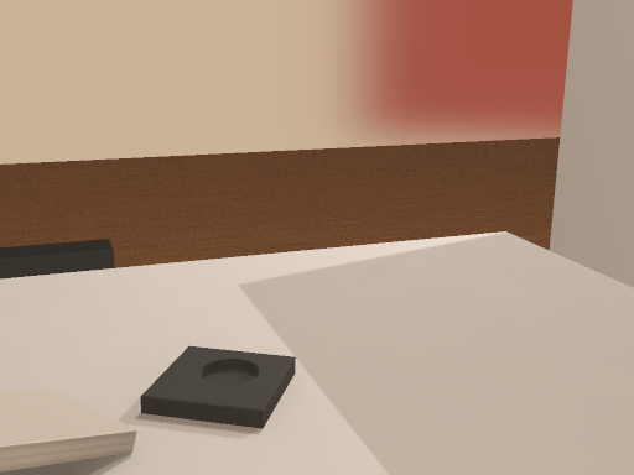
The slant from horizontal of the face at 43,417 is 18°.
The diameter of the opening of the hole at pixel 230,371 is 0.031 metres.
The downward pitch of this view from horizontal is 16°.
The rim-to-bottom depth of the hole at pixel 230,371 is 0.006 metres.
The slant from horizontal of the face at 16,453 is 90°.
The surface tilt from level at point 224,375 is 2°.
